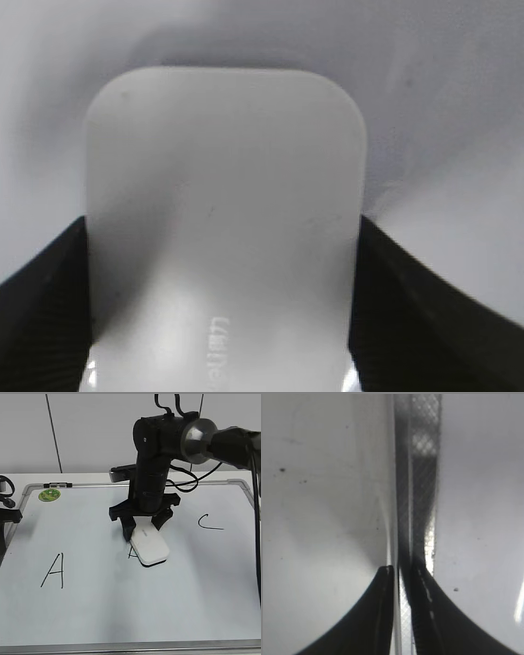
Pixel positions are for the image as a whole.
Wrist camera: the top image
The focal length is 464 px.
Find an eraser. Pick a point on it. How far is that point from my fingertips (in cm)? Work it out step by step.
Where the fingertips would meet: pixel (218, 245), depth: about 12.1 cm
Eraser: pixel (221, 212), depth: about 10.0 cm
Ahead = object depth - fingertip depth = 10.0 - 12.1 = -2.1 cm
Right of the fingertips: about 0.1 cm
Down from the fingertips: about -1.1 cm
Distance = sqrt(ahead^2 + right^2 + down^2) = sqrt((-2.1)^2 + 0.1^2 + (-1.1)^2) = 2.4 cm
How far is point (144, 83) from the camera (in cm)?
9.7
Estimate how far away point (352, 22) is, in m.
0.122
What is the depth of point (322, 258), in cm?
10.2
